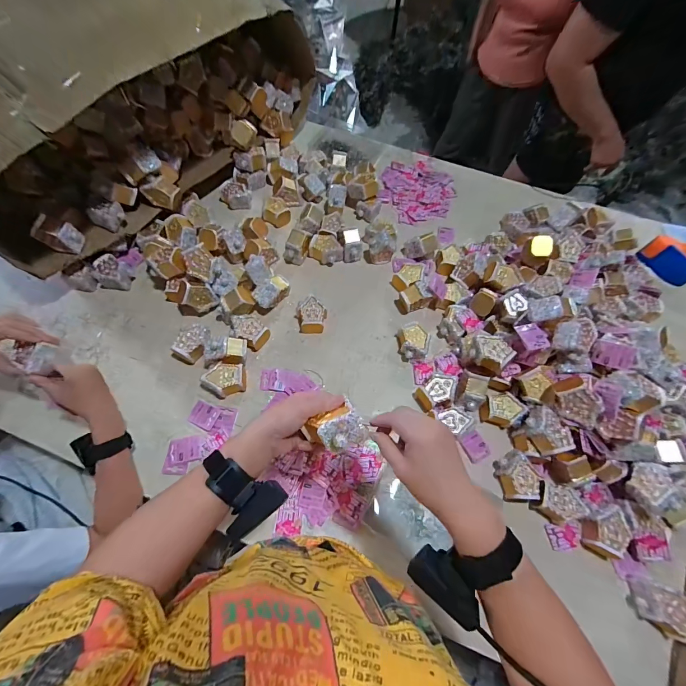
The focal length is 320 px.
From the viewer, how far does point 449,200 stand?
0.961 metres

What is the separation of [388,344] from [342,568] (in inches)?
18.63

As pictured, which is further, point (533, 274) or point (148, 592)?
point (533, 274)

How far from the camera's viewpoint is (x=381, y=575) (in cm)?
38.9

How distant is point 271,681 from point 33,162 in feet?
3.112

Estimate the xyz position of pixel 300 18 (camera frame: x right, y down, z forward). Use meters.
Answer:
(-0.215, -1.625, 1.615)

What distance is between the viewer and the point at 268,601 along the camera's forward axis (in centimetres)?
24.4

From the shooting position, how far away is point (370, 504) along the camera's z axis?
590 mm

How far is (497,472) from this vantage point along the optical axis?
629 millimetres

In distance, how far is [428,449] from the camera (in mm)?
336

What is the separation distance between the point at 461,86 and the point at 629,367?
58.41 inches

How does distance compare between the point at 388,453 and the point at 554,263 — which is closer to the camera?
the point at 388,453

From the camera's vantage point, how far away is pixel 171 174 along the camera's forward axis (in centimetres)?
80.9

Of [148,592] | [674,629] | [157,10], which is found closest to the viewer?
[148,592]

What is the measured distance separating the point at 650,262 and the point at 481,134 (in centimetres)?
94.8

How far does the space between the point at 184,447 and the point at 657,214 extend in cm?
276.7

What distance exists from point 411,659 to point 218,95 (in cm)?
110.2

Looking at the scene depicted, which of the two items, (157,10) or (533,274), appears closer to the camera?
(157,10)

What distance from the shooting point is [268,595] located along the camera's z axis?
0.255 meters

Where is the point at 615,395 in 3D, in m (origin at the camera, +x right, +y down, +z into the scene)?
(0.480, 0.092, 0.568)

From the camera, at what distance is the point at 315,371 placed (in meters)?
0.718

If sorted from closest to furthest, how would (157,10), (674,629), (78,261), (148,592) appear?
1. (148,592)
2. (674,629)
3. (157,10)
4. (78,261)

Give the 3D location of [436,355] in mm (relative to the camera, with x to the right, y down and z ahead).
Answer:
(217, 28, 744)
